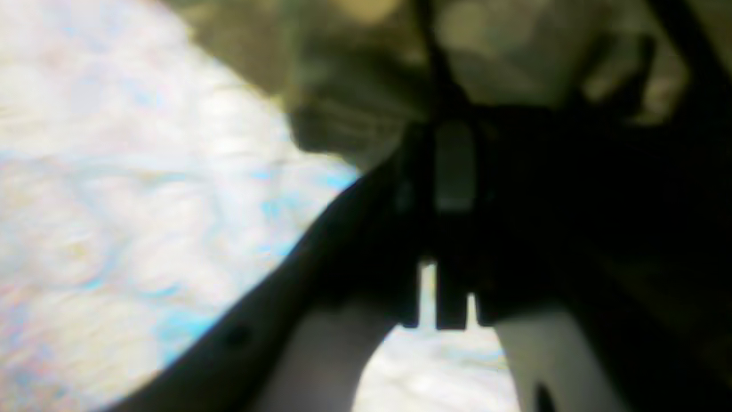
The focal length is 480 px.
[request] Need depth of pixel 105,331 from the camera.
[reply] 33.2 centimetres
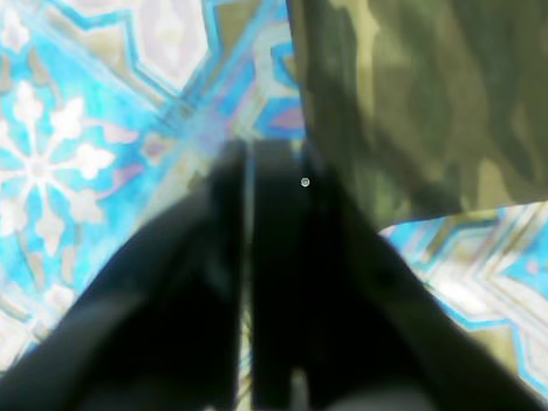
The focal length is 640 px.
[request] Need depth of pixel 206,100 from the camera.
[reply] 22.9 centimetres
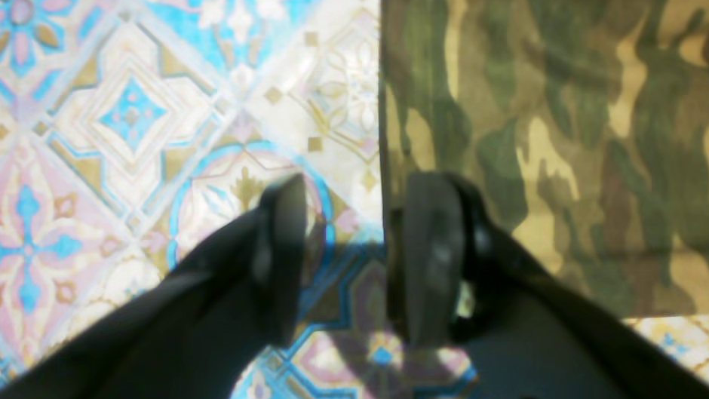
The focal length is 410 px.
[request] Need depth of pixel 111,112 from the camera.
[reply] 21.0 centimetres
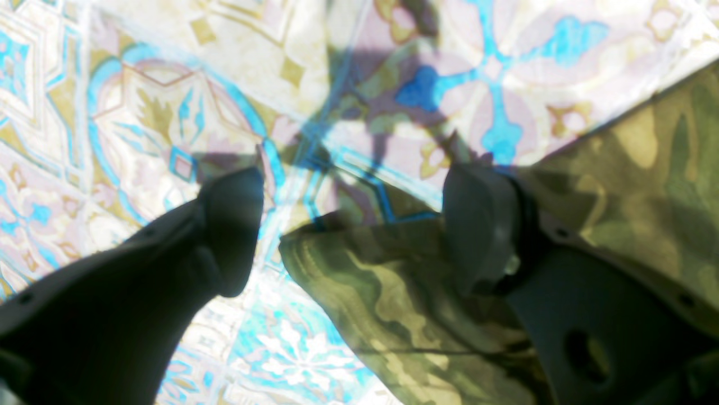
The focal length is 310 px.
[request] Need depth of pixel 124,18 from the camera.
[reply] 9.7 centimetres
